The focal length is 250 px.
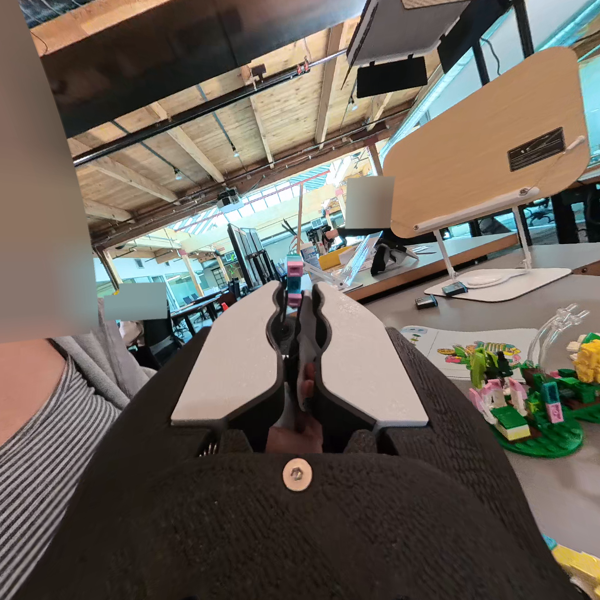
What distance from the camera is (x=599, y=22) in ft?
11.369

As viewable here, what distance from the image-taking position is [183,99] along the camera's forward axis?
132.70 inches

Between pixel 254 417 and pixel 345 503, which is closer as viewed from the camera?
pixel 345 503

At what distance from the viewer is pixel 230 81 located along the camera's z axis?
3.353 meters

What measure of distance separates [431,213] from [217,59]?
7.188 feet

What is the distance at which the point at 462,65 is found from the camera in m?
3.575

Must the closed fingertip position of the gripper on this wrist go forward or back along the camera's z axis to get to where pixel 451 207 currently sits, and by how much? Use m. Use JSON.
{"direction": "forward", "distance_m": 0.390}

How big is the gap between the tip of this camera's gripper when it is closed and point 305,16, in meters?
2.586

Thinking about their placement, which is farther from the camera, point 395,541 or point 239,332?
point 239,332

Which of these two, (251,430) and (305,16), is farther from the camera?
(305,16)

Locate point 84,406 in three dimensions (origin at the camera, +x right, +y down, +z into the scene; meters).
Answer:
(-0.181, 0.089, 0.211)

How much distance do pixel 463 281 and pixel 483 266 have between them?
144 mm

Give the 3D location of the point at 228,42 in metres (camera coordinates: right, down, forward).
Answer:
(-0.512, -1.843, 1.805)

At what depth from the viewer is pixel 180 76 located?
1843mm

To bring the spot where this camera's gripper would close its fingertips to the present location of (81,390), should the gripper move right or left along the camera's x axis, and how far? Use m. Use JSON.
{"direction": "left", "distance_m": 0.193}

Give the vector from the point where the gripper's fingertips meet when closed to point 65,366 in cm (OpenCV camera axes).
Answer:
(-20.9, 6.7, 8.0)

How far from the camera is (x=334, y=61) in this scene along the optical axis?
340.7 centimetres

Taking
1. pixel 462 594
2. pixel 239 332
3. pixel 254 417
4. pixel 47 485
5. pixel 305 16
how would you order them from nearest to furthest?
pixel 462 594 → pixel 254 417 → pixel 239 332 → pixel 47 485 → pixel 305 16

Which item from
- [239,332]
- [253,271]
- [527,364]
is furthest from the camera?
[253,271]

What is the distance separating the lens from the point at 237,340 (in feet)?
0.290

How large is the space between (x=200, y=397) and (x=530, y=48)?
241.2cm

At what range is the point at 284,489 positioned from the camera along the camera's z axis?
0.048 metres

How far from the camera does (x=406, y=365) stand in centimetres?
7.9

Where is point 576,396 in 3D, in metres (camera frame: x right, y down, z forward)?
(0.220, 0.077, 0.200)

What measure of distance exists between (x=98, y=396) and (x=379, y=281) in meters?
0.672

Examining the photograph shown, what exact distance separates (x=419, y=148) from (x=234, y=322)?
66.2 centimetres

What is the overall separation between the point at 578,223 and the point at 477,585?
3.269m
